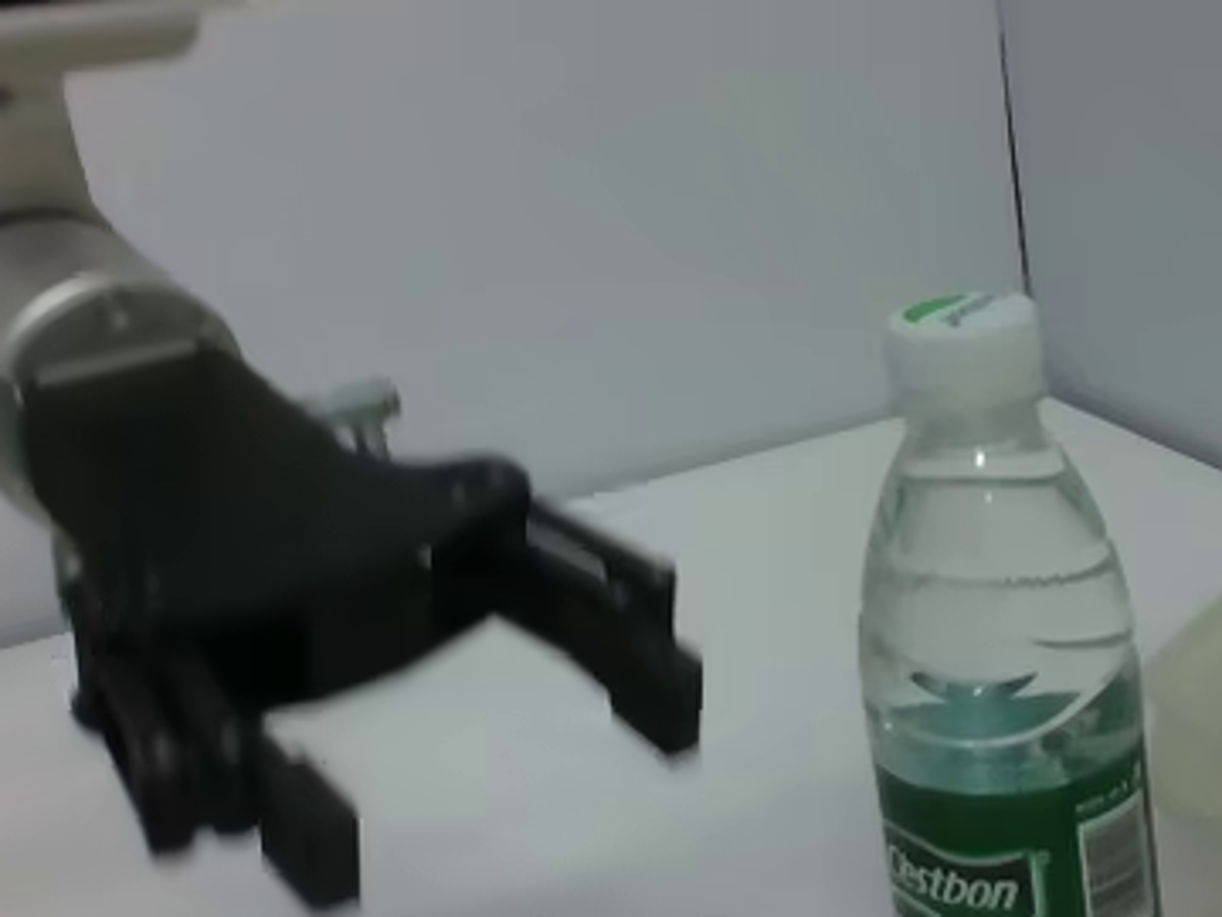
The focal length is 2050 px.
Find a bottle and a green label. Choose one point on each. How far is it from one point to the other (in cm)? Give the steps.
Bottle: pixel (999, 667), depth: about 41.9 cm
Green label: pixel (1023, 894), depth: about 43.2 cm
Offset in the image plane: about 4.9 cm
Depth offset = 43.2 - 41.9 = 1.3 cm
Straight-line distance = sqrt(offset in the image plane^2 + depth offset^2) = sqrt(4.9^2 + 1.3^2) = 5.1 cm
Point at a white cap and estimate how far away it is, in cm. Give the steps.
Location: (962, 351)
Edge pixels: (886, 354), (1039, 346)
Size in the image = sqrt((1039 - 886)^2 + (354 - 346)^2) = 153 px
True size: about 3.1 cm
Distance = focal length * true size / size in the image = 2050 * 3.1 / 153 = 41.5 cm
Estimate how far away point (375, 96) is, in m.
0.840
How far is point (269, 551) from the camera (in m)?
0.389
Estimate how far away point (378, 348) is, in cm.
87.0
